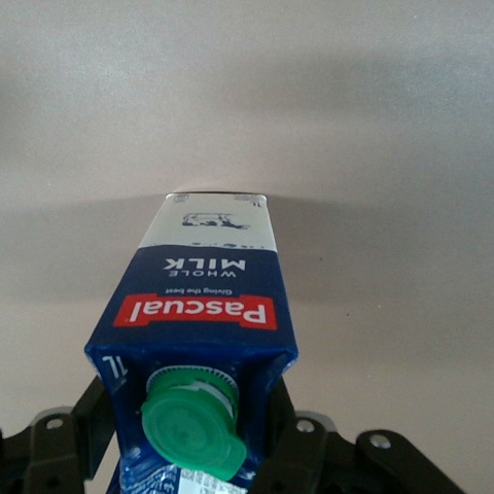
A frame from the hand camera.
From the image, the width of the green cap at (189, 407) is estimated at three centimetres.
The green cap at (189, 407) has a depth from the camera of twelve centimetres.
